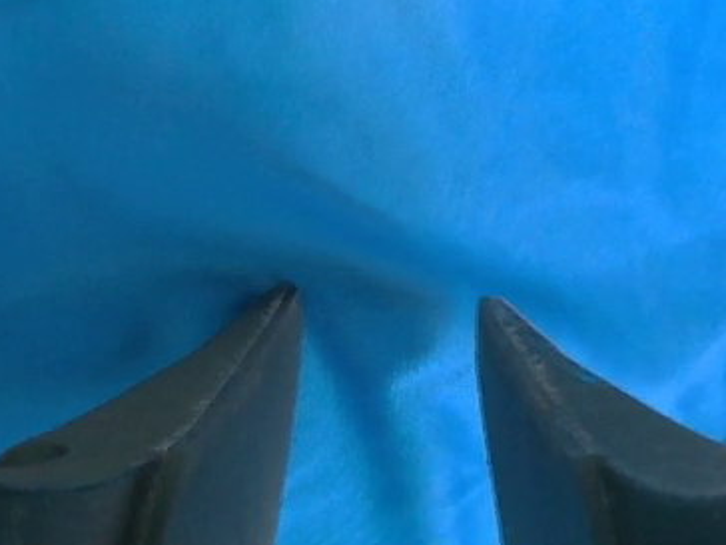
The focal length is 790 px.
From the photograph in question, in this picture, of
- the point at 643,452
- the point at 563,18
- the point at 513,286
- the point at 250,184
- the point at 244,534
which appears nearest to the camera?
the point at 643,452

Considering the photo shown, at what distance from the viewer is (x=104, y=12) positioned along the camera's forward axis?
4.37 inches

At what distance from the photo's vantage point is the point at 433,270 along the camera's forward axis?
0.17 m

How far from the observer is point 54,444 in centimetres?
7.9

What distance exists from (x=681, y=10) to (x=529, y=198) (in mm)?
56

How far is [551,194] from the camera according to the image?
17.5 cm

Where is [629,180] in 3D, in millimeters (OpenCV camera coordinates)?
(65, -22, 187)

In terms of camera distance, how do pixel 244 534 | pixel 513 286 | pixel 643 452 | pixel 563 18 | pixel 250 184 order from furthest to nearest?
pixel 513 286, pixel 563 18, pixel 250 184, pixel 244 534, pixel 643 452

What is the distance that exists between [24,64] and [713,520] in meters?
0.10

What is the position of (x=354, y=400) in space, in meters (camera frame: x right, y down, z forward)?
(-0.002, 0.027, 0.172)

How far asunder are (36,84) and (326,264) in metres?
0.06

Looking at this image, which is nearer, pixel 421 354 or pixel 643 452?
pixel 643 452

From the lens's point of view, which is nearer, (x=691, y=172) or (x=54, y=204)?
(x=54, y=204)

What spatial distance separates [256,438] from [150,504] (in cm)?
4.3

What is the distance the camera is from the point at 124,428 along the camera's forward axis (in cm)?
8.4

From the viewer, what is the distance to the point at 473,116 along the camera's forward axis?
15.3 cm

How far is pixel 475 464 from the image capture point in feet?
0.67

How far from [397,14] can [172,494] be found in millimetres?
93

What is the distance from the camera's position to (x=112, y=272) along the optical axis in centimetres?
12.9

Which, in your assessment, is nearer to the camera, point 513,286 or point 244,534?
point 244,534

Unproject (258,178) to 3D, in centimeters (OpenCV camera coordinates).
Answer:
(-1.8, -1.6, 13.4)

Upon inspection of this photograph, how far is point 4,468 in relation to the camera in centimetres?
7.0

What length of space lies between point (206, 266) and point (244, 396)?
0.142 ft
